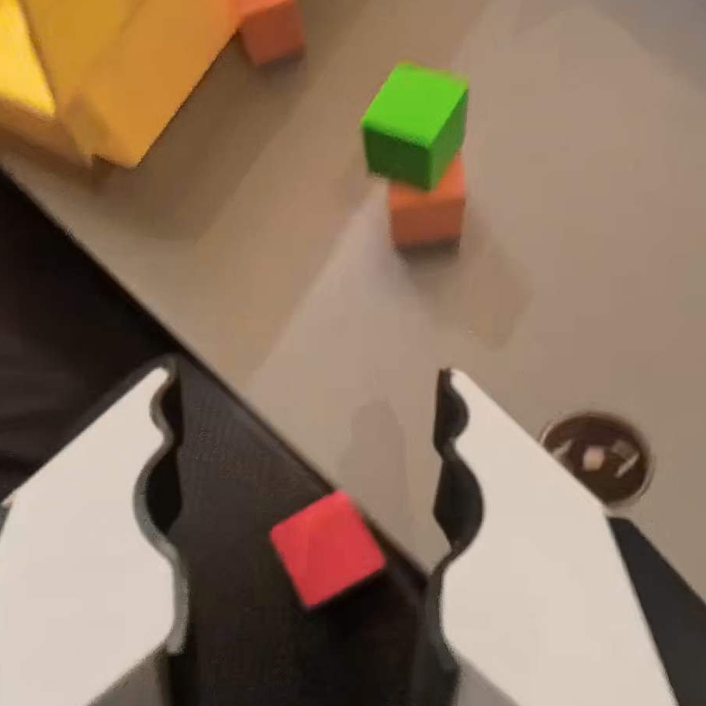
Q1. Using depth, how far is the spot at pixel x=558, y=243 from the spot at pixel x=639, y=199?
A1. 33 mm

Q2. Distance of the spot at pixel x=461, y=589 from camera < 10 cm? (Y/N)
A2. Y

